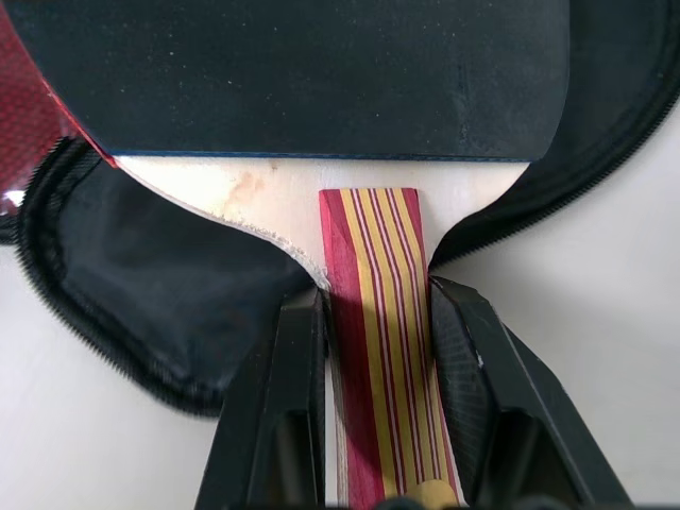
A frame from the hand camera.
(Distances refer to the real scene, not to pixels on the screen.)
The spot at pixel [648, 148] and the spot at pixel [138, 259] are 19.1 cm apart.
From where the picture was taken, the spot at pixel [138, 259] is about 14.6 cm away.
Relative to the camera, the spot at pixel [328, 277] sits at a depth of 9.0 cm.
